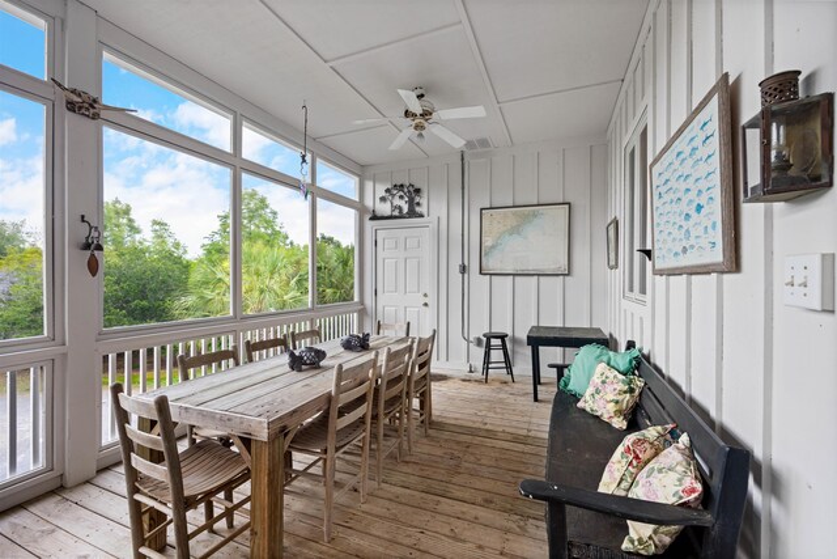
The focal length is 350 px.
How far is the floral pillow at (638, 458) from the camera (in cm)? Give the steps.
Opposite edges: (668, 424), (607, 493)
True size ≈ 37.6 cm
Size in pixels = √((668 − 607)² + (493 − 424)²) = 92 px
Depth = focal length × true size / size in pixels = 350 × 37.6 / 92 = 143.0 cm
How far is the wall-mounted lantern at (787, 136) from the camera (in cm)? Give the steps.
Opposite edges: (787, 70), (787, 201)
True size ≈ 32.2 cm
Size in pixels = 201 − 70 = 131 px
Depth = focal length × true size / size in pixels = 350 × 32.2 / 131 = 86.0 cm
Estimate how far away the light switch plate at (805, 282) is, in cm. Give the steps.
Opposite edges: (814, 253), (814, 311)
True size ≈ 13.7 cm
Size in pixels = 311 − 253 = 58 px
Depth = focal length × true size / size in pixels = 350 × 13.7 / 58 = 82.7 cm
